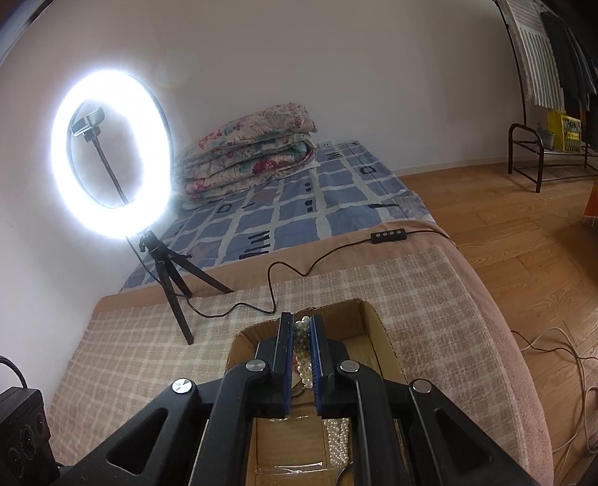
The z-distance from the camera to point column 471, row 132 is 4.0 ft.
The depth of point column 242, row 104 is 4.2 ft.
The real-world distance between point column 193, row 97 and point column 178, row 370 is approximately 5.1 ft.
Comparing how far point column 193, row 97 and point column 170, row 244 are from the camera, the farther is point column 193, row 97.
